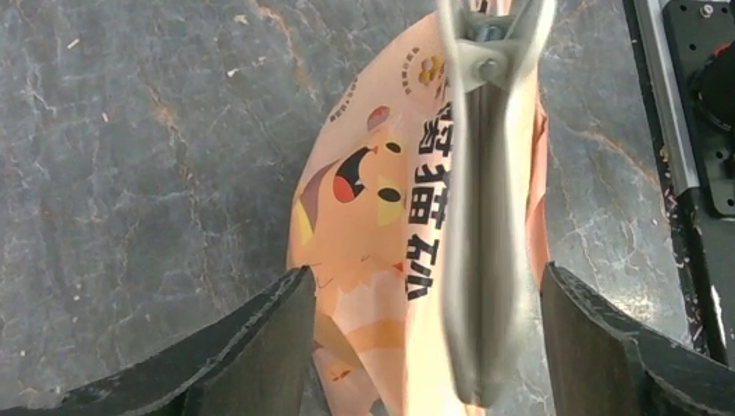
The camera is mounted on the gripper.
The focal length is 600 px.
Q1. What is the depth value of the surface at (305, 295) (m)? Roughly is fine.
A1. 0.14 m.

Q2. Depth reading at the surface at (180, 388) (m)? Roughly is fine.
A2. 0.08 m.

Q3. What is the distance between the camera and the surface at (402, 6) (m)? Roughly is fine.
A3. 0.49 m.

Q4. Less than 1 m between the lens and the surface at (36, 130)? Answer yes or no.
A4. Yes.

Q5. Say the depth of the surface at (252, 329). Measure in m. Roughly is fine.
A5. 0.10 m.

Q6. How far into the scene is the surface at (164, 50), counting from the camera (m)? Roughly is fine.
A6. 0.46 m.

